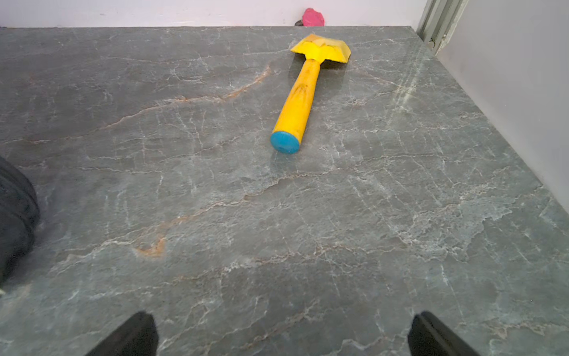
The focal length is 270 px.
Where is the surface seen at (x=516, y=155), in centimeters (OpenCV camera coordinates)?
(20.7, -1.9, 24.2)

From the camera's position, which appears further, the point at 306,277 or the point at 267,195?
the point at 267,195

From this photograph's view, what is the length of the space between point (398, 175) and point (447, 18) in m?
0.303

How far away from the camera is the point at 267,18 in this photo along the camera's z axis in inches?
14.99

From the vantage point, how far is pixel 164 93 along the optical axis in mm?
271

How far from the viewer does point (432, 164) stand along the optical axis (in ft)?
0.752

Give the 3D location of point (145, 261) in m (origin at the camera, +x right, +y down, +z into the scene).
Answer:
(-0.087, 0.049, 0.168)

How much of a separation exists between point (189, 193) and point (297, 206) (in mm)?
80

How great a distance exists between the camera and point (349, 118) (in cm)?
25.9

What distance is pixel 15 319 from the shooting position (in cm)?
14.5

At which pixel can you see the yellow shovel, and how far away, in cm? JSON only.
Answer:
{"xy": [304, 96], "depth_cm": 24.1}

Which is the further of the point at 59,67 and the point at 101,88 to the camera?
the point at 59,67

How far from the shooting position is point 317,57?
0.294 m

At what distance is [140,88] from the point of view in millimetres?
275

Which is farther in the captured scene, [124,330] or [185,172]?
[185,172]

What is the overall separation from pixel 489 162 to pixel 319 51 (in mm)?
191

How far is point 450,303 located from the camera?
16.3 centimetres

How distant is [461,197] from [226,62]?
26.8cm
